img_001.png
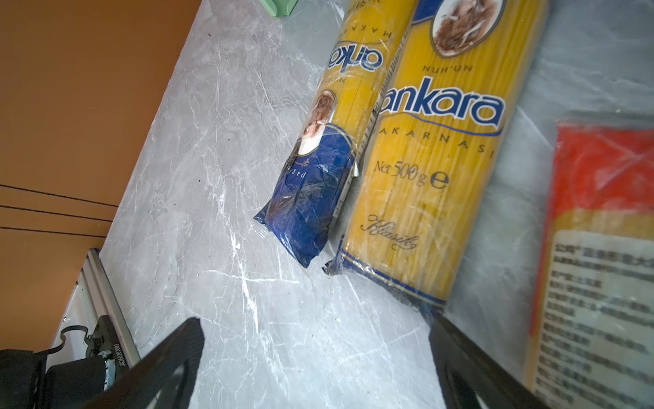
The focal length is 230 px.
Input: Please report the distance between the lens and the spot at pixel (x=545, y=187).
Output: Its depth is about 0.128 m.
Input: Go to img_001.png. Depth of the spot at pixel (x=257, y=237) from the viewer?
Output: Estimated at 0.241 m.
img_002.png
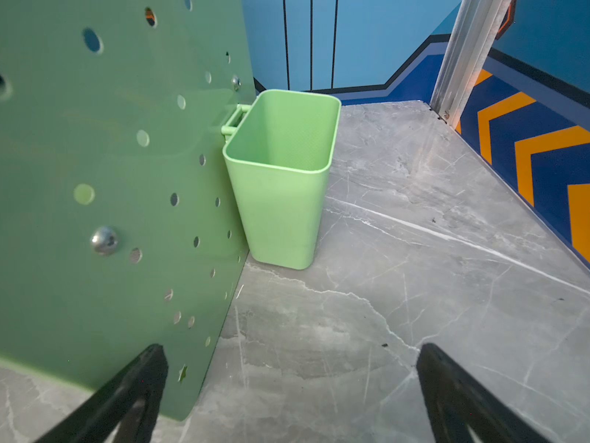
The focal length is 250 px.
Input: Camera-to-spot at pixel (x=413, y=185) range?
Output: Estimated at 0.274 m.
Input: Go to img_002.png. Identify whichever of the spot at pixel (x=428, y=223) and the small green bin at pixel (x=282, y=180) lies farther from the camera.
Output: The spot at pixel (x=428, y=223) is deeper.
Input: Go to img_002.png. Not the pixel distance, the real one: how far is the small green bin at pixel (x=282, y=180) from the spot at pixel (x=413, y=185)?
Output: Roughly 0.199 m in a straight line.
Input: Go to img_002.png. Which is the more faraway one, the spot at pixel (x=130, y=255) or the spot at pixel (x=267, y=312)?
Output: The spot at pixel (x=267, y=312), I'd say.
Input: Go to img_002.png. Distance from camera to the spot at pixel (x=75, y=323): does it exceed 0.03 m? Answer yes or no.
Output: yes
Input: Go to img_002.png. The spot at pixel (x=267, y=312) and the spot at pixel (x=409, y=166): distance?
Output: roughly 0.228 m
